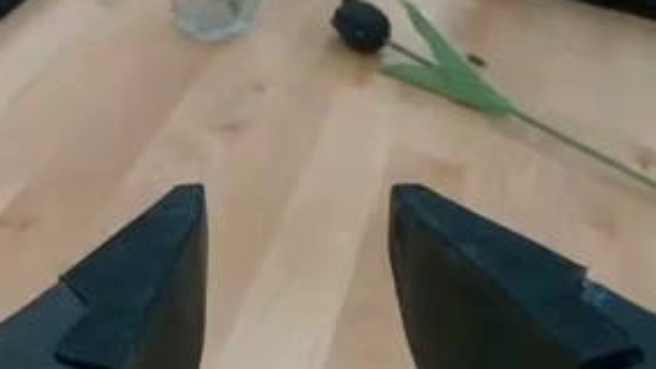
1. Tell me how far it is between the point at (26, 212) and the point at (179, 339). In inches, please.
around 13.9in
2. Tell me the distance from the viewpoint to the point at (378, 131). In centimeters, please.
around 51.2cm
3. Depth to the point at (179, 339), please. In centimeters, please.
around 8.2cm
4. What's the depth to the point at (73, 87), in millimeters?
around 485mm
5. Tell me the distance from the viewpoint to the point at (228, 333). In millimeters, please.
around 373mm
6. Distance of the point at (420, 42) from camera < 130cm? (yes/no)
yes
